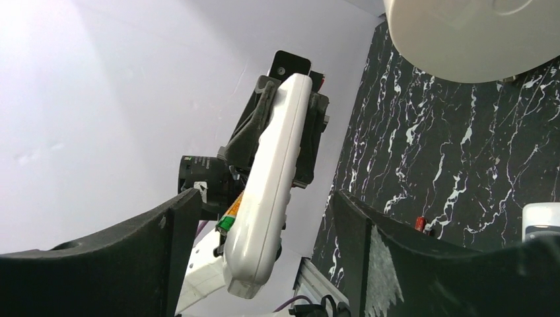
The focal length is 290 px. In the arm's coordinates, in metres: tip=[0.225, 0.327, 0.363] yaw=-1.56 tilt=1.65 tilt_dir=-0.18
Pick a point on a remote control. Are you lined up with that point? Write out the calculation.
Remote control: at (272, 162)
Where the gripper would land if lowered straight down: right of the picture
Gap right in the picture ≈ 0.021 m (as if seen from straight overhead; perspective puts the point's pixel left of the landing spot)
Gap up in the picture ≈ 0.001 m
Picture right, in the arm's axes = (cos(yaw), sin(yaw)) = (cos(-1.56), sin(-1.56)) = (0.011, -1.000)
Picture up, in the arm's axes = (-sin(yaw), cos(yaw)) = (1.000, 0.011)
Move = gap right × picture right + gap up × picture up = 0.021 × (0.011, -1.000) + 0.001 × (1.000, 0.011) = (0.001, -0.021) m
Target = tip + move = (0.225, 0.327) + (0.001, -0.021) = (0.226, 0.306) m
Distance to move = √(0.001² + (-0.021)²) = 0.021 m
Lined up (within 0.02 m)? 0.021 ≥ 0.02, so no
